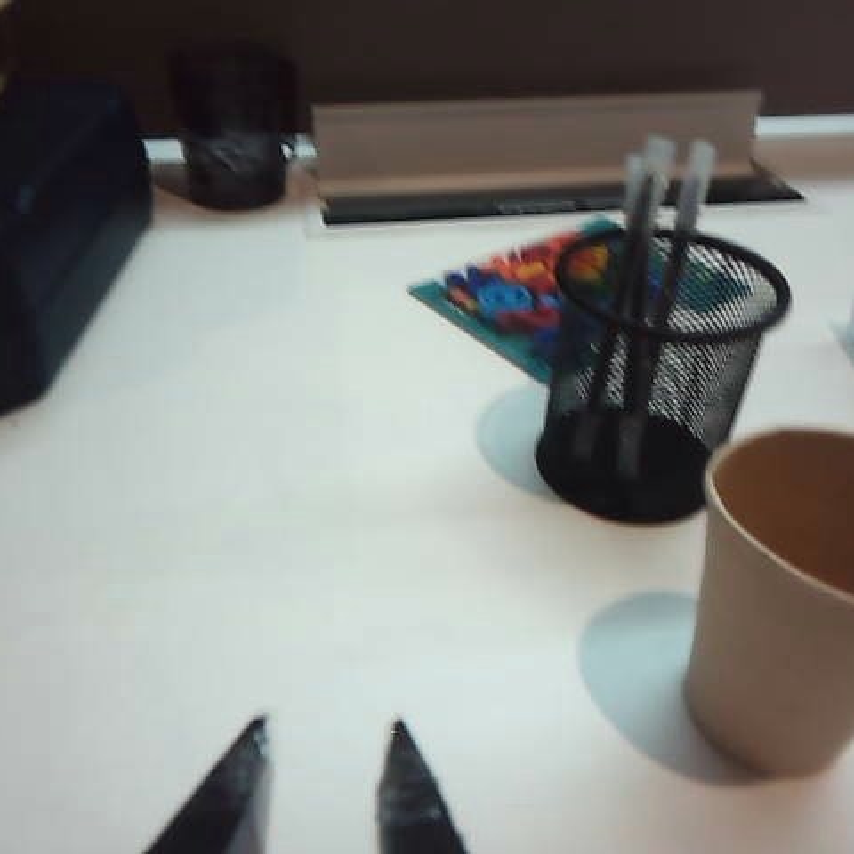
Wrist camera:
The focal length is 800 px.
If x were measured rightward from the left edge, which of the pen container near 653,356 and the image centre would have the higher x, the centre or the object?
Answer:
the object
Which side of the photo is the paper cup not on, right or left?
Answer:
left
